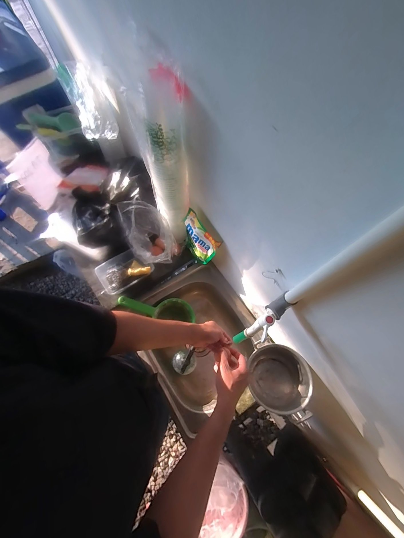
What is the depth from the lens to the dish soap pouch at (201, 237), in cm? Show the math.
Opposite edges: (184, 220), (214, 256)
Real size parallel to the image plane ≈ 16.3 cm
Apparent size = √((214 - 184)² + (256 - 220)²) = 47 px
Focal length ≈ 220 px
Depth = focal length × real size / apparent size = 220 × 16.3 / 47 = 76.3 cm
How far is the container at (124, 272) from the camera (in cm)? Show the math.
Opposite edges: (106, 292), (152, 263)
Real size parallel to the image plane ≈ 18.5 cm
Apparent size = √((152 - 106)² + (292 - 263)²) = 54 px
Depth = focal length × real size / apparent size = 220 × 18.5 / 54 = 75.4 cm
